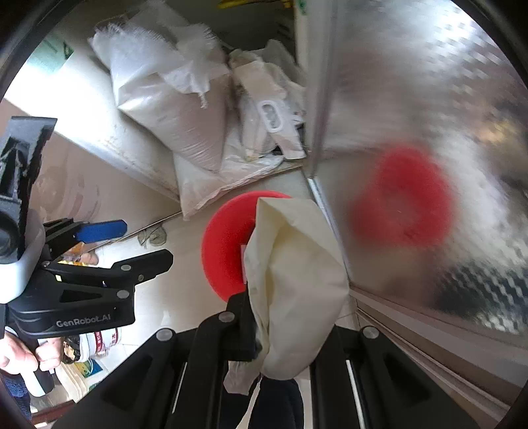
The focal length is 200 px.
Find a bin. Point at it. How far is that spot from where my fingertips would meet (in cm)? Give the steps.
Where the fingertips would meet: pixel (267, 279), depth ~ 12.9 cm
Bin: pixel (224, 244), depth ~ 42.2 cm
Forward = object depth - fingertip depth = 42.2 - 12.9 = 29.3 cm
Right of the fingertips ~ -8.9 cm
Down from the fingertips ~ 0.6 cm
Total distance = sqrt(forward**2 + right**2 + down**2) = sqrt(29.3**2 + (-8.9)**2 + 0.6**2) = 30.6 cm
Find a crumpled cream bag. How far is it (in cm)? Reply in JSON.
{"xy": [297, 274], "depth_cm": 7.3}
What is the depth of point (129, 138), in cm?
30.3
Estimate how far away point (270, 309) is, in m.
0.073
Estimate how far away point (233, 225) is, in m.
0.416
